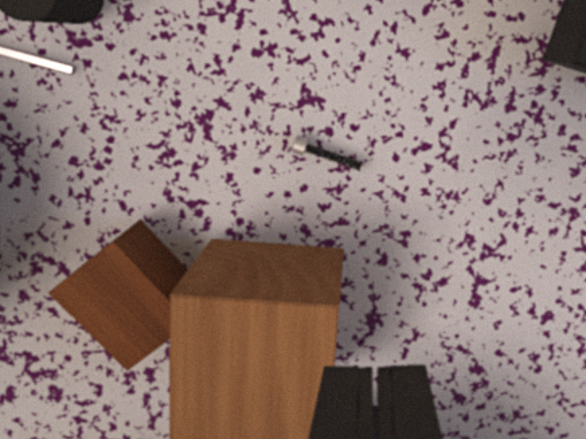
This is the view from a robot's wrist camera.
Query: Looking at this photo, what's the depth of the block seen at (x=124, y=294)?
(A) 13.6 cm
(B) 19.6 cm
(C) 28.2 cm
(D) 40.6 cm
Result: B
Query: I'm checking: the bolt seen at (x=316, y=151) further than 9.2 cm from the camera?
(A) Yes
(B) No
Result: A
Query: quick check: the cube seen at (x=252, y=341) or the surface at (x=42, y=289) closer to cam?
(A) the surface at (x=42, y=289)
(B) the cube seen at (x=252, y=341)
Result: B
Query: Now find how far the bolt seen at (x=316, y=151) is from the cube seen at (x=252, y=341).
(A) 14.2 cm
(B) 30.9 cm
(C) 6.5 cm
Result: C
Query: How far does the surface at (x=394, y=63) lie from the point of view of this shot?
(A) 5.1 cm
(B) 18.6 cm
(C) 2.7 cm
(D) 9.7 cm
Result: B
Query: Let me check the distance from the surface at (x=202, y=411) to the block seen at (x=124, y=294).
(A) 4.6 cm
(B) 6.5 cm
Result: A
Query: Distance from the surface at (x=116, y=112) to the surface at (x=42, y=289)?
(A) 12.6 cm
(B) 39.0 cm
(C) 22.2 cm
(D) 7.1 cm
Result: D
